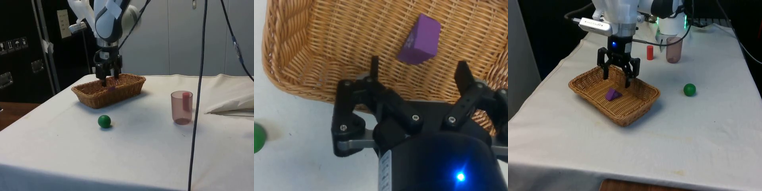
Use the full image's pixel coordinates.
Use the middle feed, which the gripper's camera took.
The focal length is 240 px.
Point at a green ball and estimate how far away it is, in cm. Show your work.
Pixel: (257, 137)
Edges: (260, 124), (260, 149)
Apparent size = 149 - 124 = 25 px
Real size: about 3.6 cm
Depth = focal length * real size / apparent size = 240 * 3.6 / 25 = 34.6 cm
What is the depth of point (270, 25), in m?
0.22
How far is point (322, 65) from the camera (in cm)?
28.6
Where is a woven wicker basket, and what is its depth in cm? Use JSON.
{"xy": [301, 59], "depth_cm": 27.5}
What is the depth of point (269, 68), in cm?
24.0
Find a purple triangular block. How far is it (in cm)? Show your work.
Pixel: (420, 40)
Edges: (411, 64), (435, 20)
Apparent size = sqrt((435 - 411)^2 + (64 - 20)^2) = 50 px
Real size: about 5.8 cm
Depth = focal length * real size / apparent size = 240 * 5.8 / 50 = 27.8 cm
